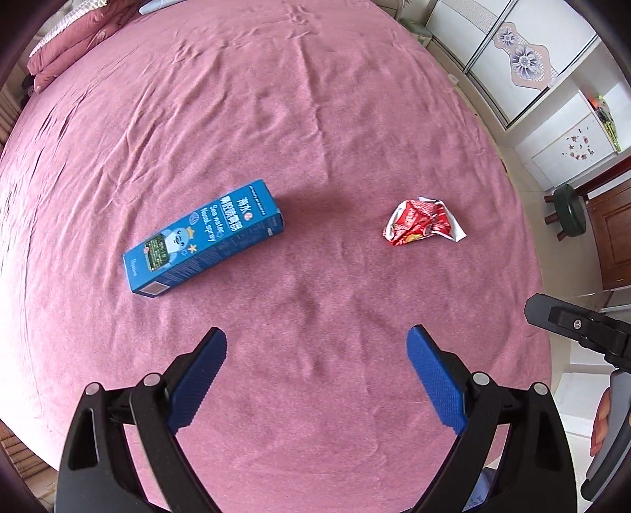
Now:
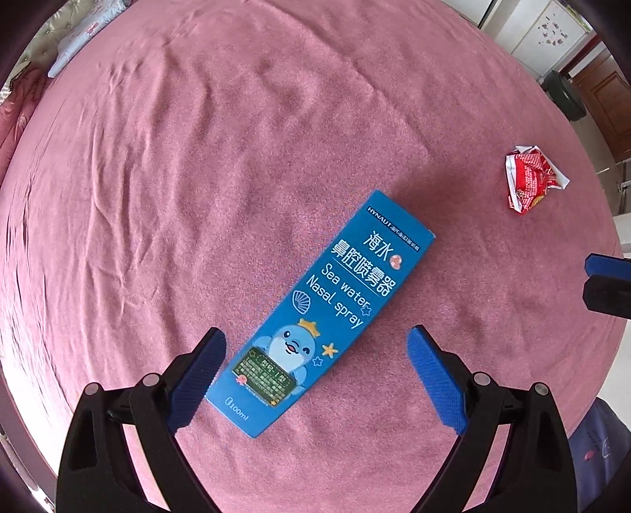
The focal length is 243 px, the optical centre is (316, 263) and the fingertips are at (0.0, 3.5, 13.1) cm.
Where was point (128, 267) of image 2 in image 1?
[126, 181]
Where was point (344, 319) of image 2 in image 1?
[207, 234]
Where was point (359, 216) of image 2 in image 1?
[243, 188]
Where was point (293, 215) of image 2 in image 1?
[224, 186]
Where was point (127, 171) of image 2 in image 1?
[155, 125]
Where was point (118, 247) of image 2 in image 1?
[126, 167]
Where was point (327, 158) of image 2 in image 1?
[261, 162]
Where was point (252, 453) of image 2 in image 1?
[127, 330]
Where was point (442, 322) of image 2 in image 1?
[281, 288]
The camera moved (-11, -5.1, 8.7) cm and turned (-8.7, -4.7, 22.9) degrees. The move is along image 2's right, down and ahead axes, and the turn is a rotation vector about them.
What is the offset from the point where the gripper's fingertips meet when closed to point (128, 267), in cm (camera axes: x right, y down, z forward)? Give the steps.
Match in image 1: (126, 181)
Lens distortion: noticeable, but triangulation still works here
Without the rotation = (126, 181) rotated by (8.7, 4.7, -22.9) degrees = (126, 222)
Parallax in y = 222 - 267 = -45 px
Pixels from centre = 222 - 263 = -41 px
Depth = (focal length * move down - pixels from centre * move ahead) / parallax = (243 * (-5.1) - (-41) * 8.7) / (-45) = (-1239.3 - (-356.7)) / (-45) = -882.6 / (-45) = 19.6 cm
Right of the camera ≈ -19.4 cm
Down from the camera ≈ 0.4 cm
From the fingertips = (right, down, depth) - fingertips = (-19.4, 0.4, 19.6) - (0.0, 3.5, 13.1) = (-19.4, -3.1, 6.5) cm
Between the fingers? no
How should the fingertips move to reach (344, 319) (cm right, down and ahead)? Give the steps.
Match in image 1: (207, 234)
Lens distortion: too large to triangulate
Depth ≈ 13.1 cm
Right of the camera = (x - centre x) * depth / focal length = (344 - 316) * 13.1 / 243 = 1.5 cm
Down from the camera = (y - centre y) * depth / focal length = (319 - 263) * 13.1 / 243 = 3.0 cm
From the fingertips = (right, down, depth) - fingertips = (1.5, 3.0, 13.1) - (0.0, 3.5, 13.1) = (1.5, -0.5, 0.0) cm
Between the fingers? yes
